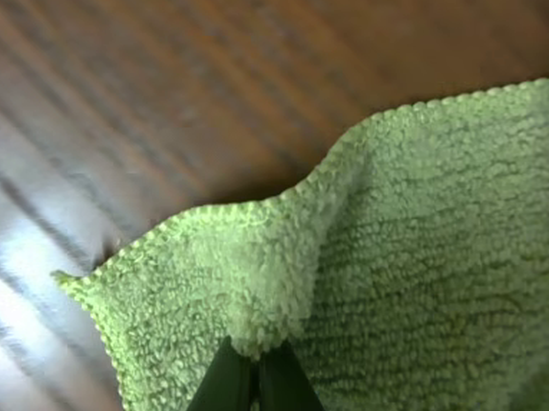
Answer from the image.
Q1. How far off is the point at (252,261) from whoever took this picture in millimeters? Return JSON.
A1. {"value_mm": 86}

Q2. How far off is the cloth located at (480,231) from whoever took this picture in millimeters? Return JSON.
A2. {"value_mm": 89}

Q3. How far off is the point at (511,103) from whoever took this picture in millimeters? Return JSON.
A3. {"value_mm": 87}

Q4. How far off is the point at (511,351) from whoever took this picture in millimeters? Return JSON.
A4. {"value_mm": 90}

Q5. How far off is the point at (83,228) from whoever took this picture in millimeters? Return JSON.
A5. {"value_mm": 95}

